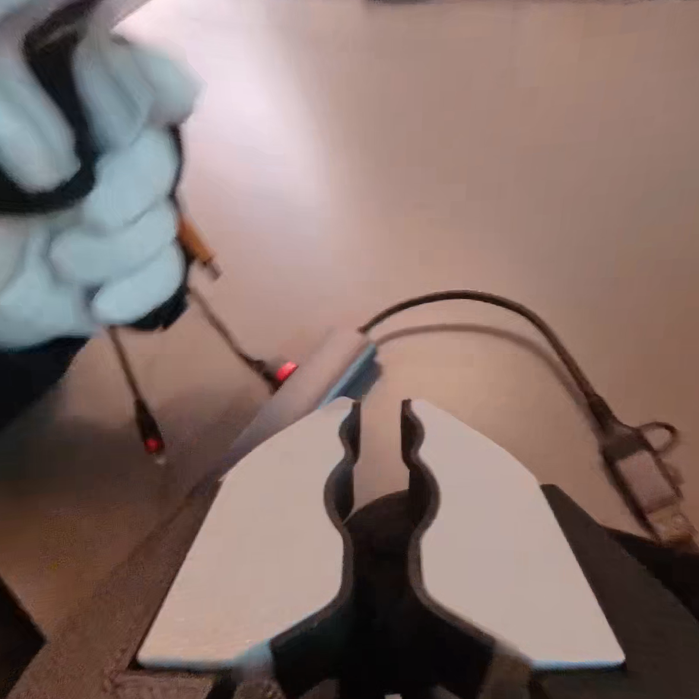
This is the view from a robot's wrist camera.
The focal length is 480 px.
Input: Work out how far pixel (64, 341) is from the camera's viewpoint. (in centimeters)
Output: Roughly 24.5 cm.
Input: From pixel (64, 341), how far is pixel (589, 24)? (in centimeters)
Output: approx 42.9 cm
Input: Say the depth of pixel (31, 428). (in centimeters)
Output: I'd estimate 28.3 cm.
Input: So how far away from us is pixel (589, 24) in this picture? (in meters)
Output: 0.402 m.
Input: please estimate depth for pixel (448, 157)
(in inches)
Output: Close to 13.4 in.
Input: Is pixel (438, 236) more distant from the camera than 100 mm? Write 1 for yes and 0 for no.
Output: 1
